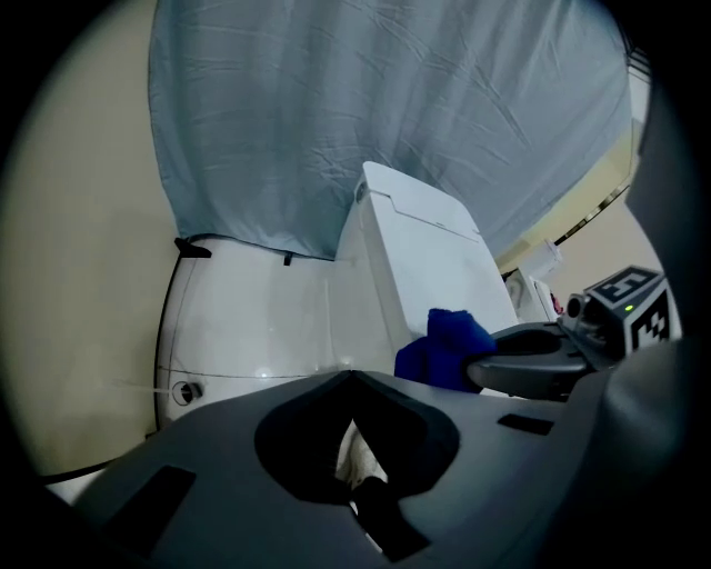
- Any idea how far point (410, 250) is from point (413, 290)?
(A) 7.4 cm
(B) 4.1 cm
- (A) 7.4 cm
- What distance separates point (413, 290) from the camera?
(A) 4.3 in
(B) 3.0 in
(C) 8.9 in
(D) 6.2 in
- (C) 8.9 in
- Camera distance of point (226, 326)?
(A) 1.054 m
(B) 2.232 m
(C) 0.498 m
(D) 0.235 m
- (C) 0.498 m
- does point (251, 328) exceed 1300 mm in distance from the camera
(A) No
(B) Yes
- (A) No
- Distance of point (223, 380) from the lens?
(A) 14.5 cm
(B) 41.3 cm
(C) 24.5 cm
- (B) 41.3 cm
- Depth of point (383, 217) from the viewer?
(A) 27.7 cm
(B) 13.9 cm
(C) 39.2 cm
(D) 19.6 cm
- (A) 27.7 cm
